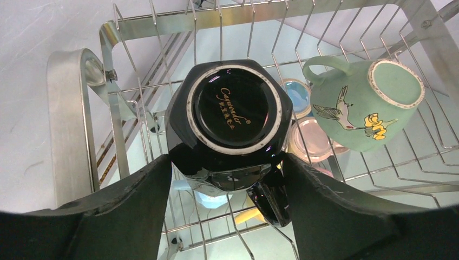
If you cut out the green mug seen at column 367, row 95 and the black mug seen at column 230, row 108 and pasted them in a row keeping their left-to-right order, which would be leftmost, the green mug seen at column 367, row 95 or the black mug seen at column 230, row 108?
[A] the black mug
[B] the green mug
[A]
If the picture were gradually cropped from its right side, which of the green mug seen at column 367, row 95 or the black mug seen at column 230, row 108 would survive longer?
[A] the black mug
[B] the green mug
[A]
